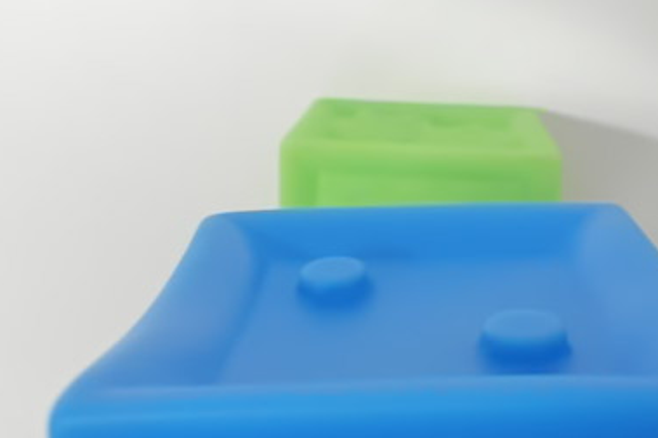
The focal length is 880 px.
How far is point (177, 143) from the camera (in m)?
0.216
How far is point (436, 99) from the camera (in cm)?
21.3
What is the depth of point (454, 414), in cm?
6.9
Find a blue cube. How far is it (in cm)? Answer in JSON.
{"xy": [410, 421], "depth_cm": 6.8}
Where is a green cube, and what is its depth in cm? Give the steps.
Position in the image: (353, 152)
Opposite edges: (282, 152), (558, 152)
Apparent span = 558 - 282 = 276 px
Physical span ≈ 5.2 cm
Depth = focal length × physical span / apparent span = 880 × 5.2 / 276 = 16.6 cm
